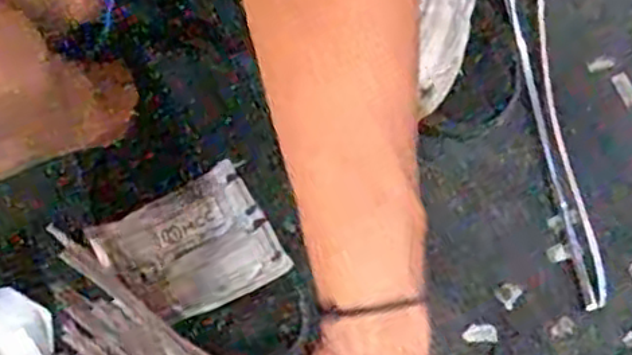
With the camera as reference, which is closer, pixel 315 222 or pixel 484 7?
pixel 315 222

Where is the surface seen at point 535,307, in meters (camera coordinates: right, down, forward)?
(0.147, 0.087, 0.561)

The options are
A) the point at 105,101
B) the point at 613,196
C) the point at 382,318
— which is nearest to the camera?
the point at 382,318

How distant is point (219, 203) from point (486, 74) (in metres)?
0.220

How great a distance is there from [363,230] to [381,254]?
0.014 meters

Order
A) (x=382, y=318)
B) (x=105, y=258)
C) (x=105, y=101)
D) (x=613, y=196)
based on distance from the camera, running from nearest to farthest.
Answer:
1. (x=382, y=318)
2. (x=105, y=101)
3. (x=105, y=258)
4. (x=613, y=196)

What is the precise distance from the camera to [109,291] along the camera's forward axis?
51.5cm

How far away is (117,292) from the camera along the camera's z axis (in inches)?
20.15

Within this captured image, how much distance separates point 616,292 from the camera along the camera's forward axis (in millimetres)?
560

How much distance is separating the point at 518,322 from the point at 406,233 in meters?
0.215

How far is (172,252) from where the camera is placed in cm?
52.3

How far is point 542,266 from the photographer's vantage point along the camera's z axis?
0.570m

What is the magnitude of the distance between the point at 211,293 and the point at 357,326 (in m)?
0.170

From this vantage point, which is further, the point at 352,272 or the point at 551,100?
the point at 551,100

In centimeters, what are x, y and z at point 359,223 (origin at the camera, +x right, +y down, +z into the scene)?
(2.0, 2.1, 38.3)

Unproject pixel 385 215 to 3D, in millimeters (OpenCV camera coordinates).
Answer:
(31, 17, 379)

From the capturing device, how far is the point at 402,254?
1.248 ft

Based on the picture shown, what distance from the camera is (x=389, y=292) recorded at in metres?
0.382

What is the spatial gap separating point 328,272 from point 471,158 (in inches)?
9.29

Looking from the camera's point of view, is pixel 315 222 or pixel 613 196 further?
pixel 613 196

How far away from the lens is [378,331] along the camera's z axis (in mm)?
381

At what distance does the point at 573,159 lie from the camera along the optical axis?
585 millimetres

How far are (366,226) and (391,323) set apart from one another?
0.046 meters
